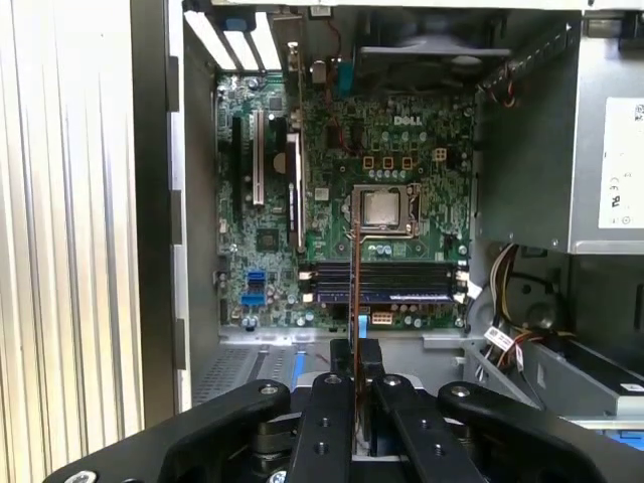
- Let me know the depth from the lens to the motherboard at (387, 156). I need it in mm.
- 380 mm
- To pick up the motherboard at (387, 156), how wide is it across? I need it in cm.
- 24.3 cm
